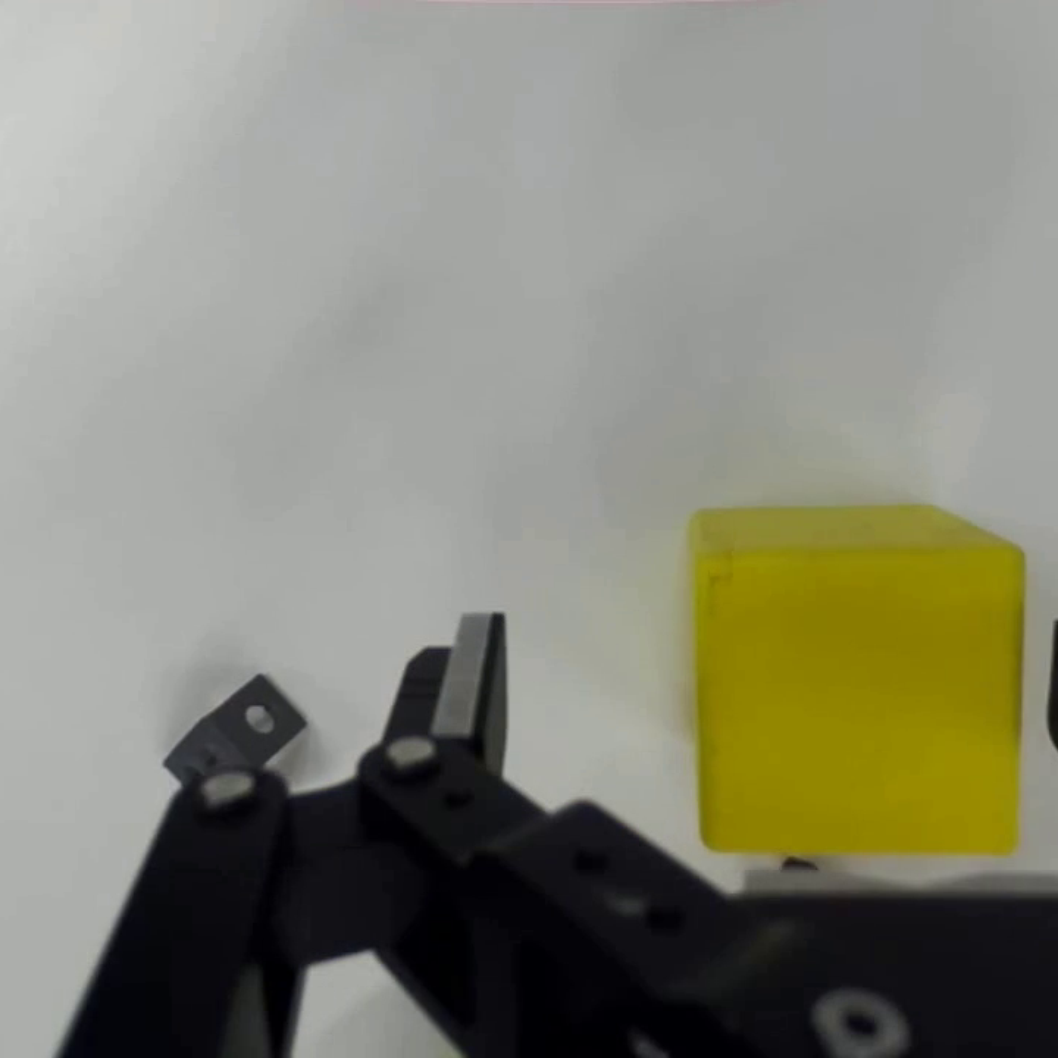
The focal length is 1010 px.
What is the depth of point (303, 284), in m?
0.204
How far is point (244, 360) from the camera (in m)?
0.207
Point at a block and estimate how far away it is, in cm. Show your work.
Location: (858, 697)
Edges: (694, 684), (1022, 679)
Span in pixels = √((1022 - 694)² + (684 - 679)²) = 328 px
True span ≈ 5.0 cm
Distance from the camera = focal length × true span / span in pixels = 1010 × 5.0 / 328 = 15.4 cm
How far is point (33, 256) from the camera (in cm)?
20.8
